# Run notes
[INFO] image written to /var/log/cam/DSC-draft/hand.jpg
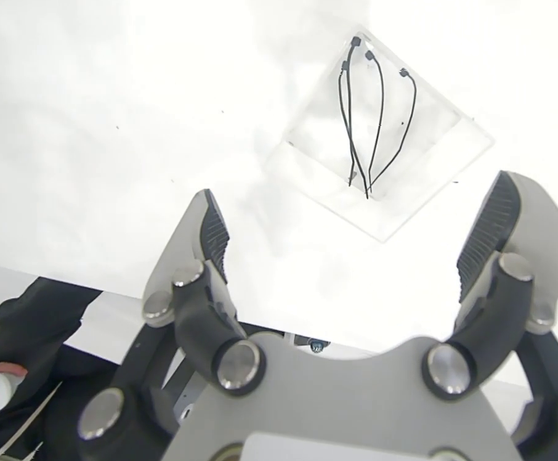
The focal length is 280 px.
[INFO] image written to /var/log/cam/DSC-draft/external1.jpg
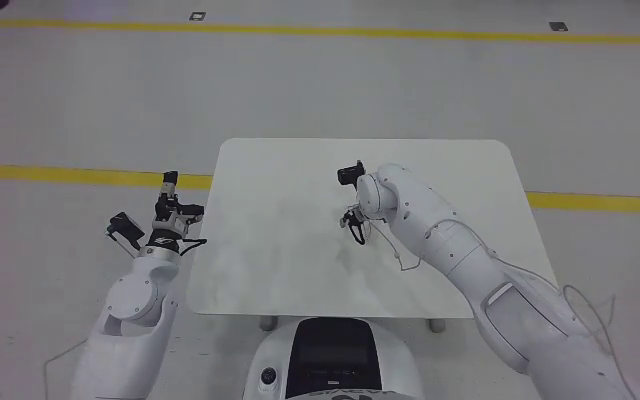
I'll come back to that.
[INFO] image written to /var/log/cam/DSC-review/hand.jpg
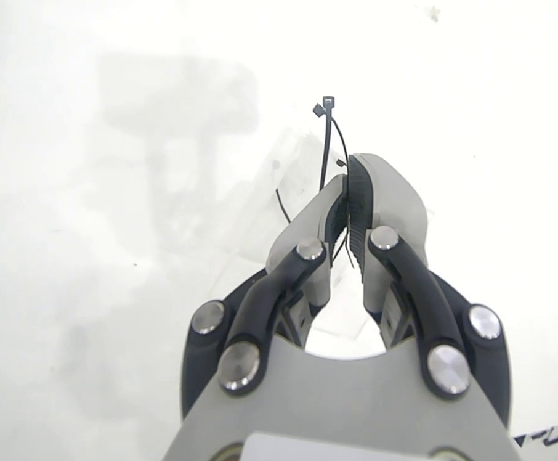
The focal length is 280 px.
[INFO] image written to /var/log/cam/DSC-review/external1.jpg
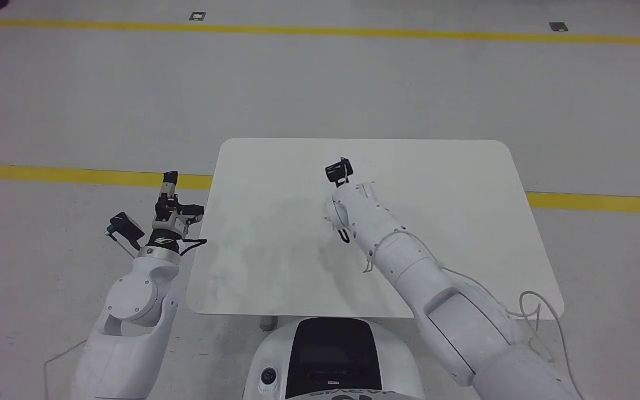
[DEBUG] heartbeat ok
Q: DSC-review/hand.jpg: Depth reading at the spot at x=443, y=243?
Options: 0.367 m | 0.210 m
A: 0.210 m
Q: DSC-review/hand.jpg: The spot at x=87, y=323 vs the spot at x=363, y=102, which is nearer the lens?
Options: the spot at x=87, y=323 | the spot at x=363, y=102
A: the spot at x=363, y=102
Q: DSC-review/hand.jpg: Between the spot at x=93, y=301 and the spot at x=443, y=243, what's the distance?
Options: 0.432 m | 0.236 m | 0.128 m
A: 0.236 m
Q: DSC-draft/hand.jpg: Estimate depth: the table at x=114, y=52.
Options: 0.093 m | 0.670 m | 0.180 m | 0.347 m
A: 0.180 m
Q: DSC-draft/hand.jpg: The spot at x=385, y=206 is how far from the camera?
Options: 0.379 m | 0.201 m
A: 0.201 m
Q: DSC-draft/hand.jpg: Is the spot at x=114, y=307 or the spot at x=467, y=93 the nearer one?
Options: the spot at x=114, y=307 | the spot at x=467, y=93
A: the spot at x=467, y=93
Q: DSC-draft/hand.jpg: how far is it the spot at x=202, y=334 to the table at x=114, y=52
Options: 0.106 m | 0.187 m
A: 0.187 m
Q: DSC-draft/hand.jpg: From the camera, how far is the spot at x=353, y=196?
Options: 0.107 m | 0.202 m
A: 0.202 m
